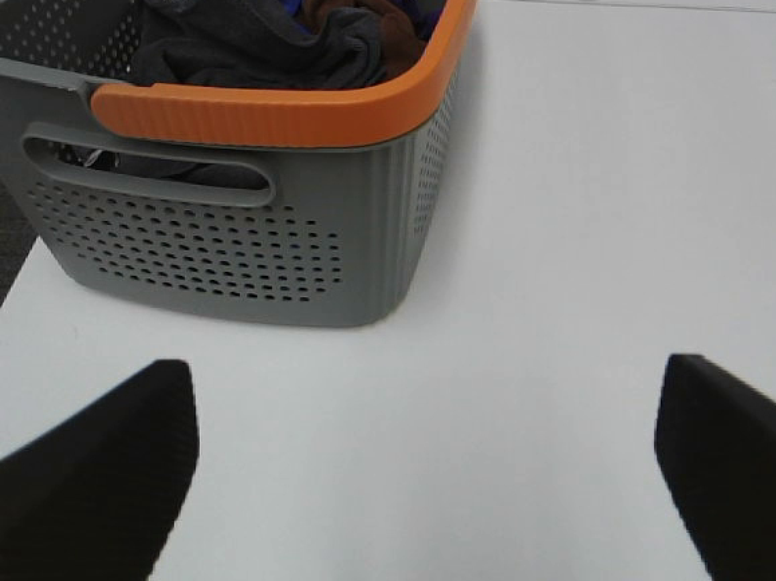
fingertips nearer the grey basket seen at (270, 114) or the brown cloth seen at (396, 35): the grey basket
